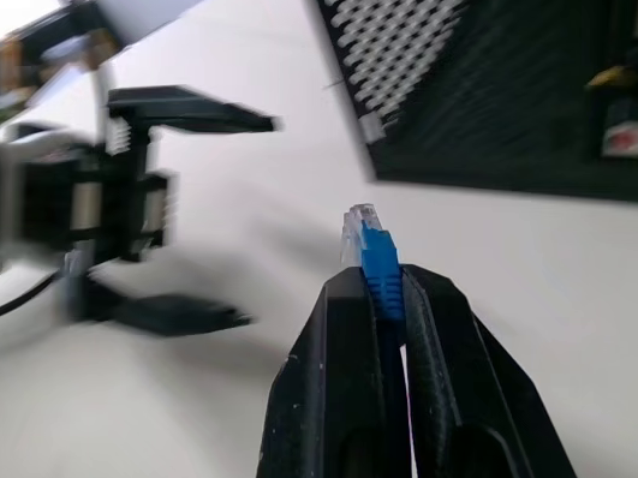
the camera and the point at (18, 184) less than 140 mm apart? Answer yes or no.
no

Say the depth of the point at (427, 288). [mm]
79 mm

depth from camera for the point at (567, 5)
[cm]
17.9 cm

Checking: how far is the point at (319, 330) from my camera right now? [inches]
2.9 in

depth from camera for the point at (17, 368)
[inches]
11.4 in

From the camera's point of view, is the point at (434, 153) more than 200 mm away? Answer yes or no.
yes

